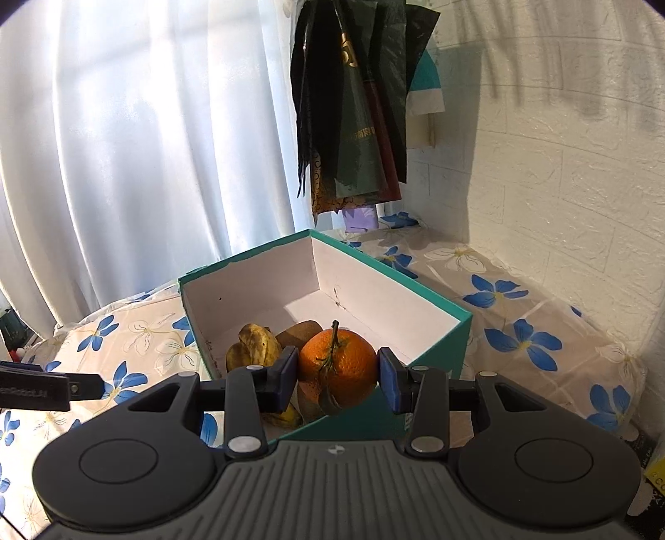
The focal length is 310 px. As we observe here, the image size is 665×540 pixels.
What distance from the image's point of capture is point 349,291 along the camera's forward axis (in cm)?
43.0

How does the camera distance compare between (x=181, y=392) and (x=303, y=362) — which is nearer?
(x=181, y=392)

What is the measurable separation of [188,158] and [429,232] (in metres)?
0.532

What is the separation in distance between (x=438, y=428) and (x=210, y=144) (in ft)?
2.143

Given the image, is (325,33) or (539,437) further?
(325,33)

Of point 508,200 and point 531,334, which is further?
point 508,200

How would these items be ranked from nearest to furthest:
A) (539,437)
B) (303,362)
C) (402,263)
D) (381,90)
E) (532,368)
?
1. (539,437)
2. (303,362)
3. (532,368)
4. (381,90)
5. (402,263)

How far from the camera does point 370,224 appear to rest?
1.660 ft

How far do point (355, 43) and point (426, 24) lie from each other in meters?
0.103

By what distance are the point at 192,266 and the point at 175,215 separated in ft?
0.422

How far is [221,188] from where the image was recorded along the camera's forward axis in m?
0.613

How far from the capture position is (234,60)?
0.480 meters

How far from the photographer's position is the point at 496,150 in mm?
420

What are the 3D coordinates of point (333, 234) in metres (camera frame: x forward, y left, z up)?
(0.667, 0.007, 0.097)

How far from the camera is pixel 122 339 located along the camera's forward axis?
451mm

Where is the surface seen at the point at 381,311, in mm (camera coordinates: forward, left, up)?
(375, -55, -39)

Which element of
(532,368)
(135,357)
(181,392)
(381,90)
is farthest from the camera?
(135,357)

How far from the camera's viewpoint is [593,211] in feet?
0.976

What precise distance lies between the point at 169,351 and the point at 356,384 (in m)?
0.399

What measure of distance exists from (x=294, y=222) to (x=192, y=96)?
1.218ft

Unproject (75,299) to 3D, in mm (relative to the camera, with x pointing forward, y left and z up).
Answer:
(536, 611, -47)

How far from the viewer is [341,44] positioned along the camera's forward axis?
1.068ft

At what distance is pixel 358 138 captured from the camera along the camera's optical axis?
0.388 m
